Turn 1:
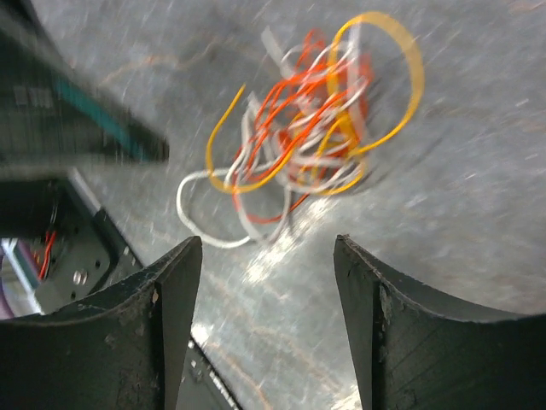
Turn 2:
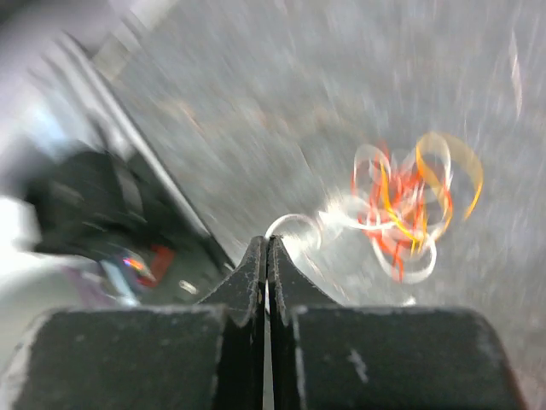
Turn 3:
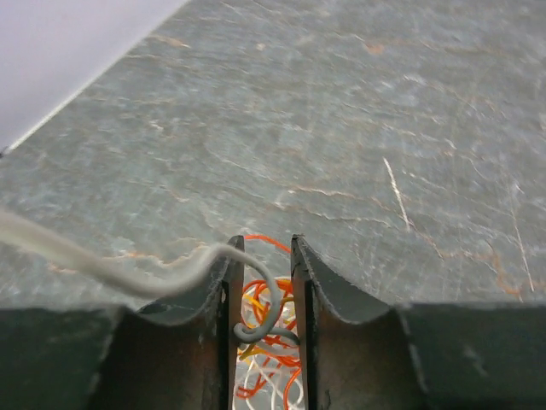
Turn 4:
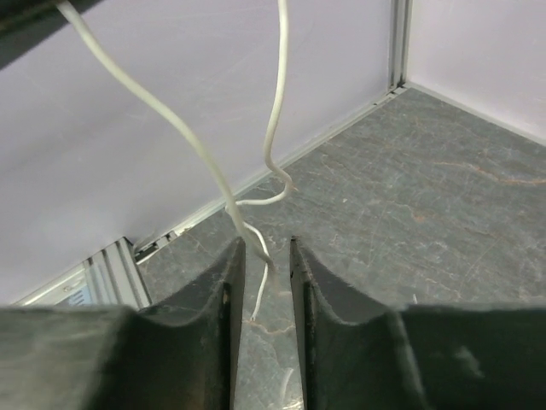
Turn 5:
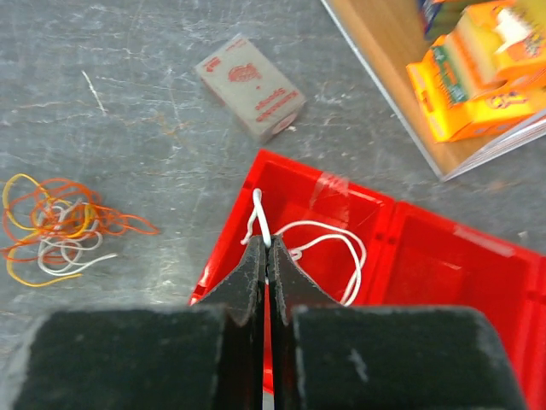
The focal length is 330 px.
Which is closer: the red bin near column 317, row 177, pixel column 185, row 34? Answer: the red bin near column 317, row 177
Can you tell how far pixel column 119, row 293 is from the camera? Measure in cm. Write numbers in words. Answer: thirty-two centimetres
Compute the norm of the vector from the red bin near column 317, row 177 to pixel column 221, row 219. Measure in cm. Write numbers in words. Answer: twelve centimetres
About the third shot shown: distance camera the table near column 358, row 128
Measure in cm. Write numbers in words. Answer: thirty-one centimetres
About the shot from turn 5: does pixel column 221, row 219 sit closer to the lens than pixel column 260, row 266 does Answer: no
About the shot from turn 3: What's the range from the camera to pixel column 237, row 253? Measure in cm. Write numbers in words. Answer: twelve centimetres
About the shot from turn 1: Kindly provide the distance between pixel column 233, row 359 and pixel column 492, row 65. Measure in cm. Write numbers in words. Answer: twenty-four centimetres
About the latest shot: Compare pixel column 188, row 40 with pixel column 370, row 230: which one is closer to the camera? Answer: pixel column 370, row 230
